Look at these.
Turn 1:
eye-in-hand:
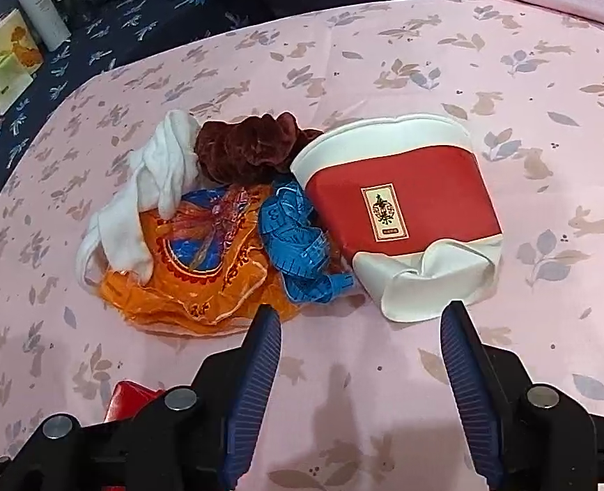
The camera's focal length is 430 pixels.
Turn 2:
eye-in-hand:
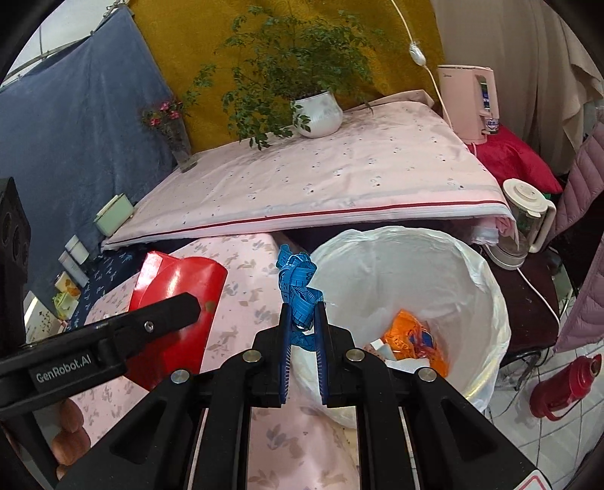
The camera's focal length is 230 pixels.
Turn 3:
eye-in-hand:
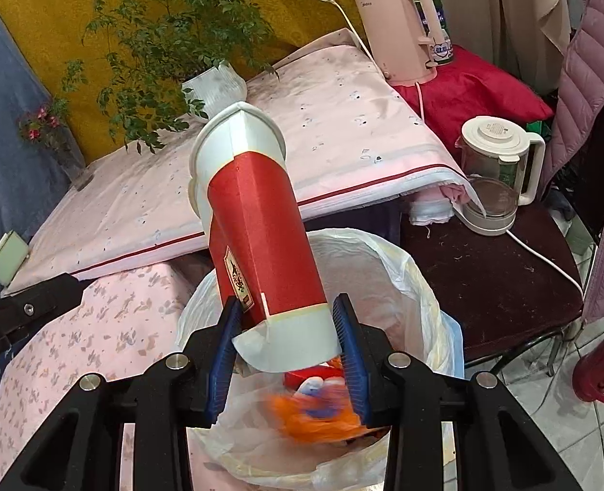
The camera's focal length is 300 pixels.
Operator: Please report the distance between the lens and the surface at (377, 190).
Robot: The camera is 32.1cm from the surface at (377, 190).
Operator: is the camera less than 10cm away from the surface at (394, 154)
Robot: No.
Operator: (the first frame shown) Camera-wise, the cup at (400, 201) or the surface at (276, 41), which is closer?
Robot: That would be the cup at (400, 201).
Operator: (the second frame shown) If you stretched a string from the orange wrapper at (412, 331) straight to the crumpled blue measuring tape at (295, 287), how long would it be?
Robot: I get 33.9cm.
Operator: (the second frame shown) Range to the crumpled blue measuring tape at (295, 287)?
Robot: Maybe 13.6cm.
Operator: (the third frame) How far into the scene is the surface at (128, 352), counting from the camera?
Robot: That's 32.4cm.
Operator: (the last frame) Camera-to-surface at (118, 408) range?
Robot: Somewhere near 6.2cm.
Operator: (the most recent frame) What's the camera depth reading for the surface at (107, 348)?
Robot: Around 34.5cm.
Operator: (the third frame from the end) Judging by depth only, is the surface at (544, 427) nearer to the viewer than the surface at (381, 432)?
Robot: Yes.
